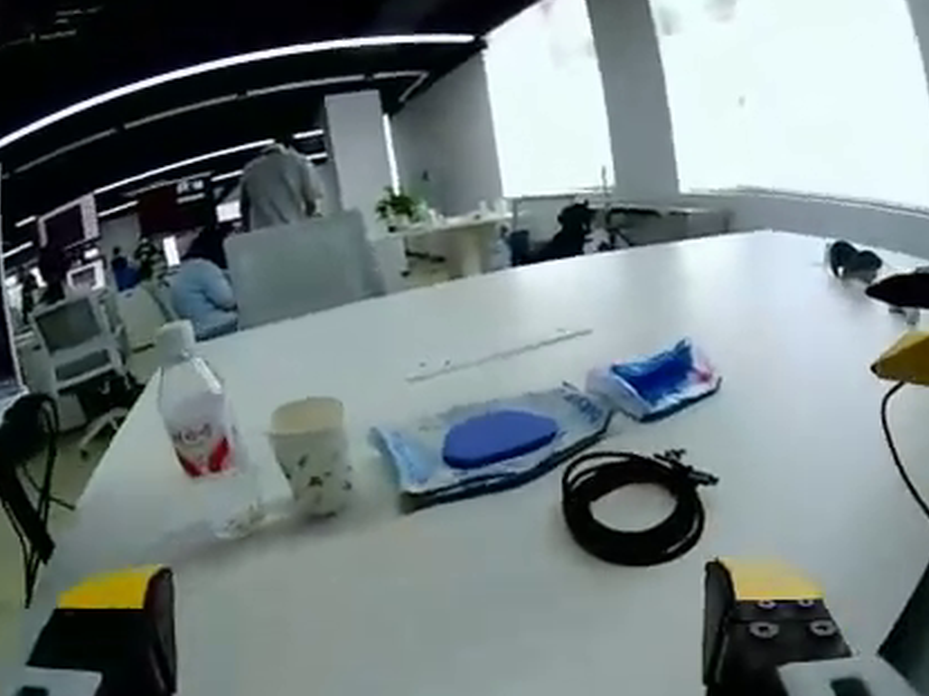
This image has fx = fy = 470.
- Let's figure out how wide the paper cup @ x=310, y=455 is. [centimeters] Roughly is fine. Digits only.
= 6
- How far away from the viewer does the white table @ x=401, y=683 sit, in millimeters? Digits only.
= 215
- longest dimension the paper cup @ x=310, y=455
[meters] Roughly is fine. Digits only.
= 0.10
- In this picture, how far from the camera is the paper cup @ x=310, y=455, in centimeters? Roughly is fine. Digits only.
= 35
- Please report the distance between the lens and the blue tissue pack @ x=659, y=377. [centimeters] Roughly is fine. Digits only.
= 46
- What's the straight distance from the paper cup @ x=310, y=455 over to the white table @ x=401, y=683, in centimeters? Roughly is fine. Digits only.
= 18
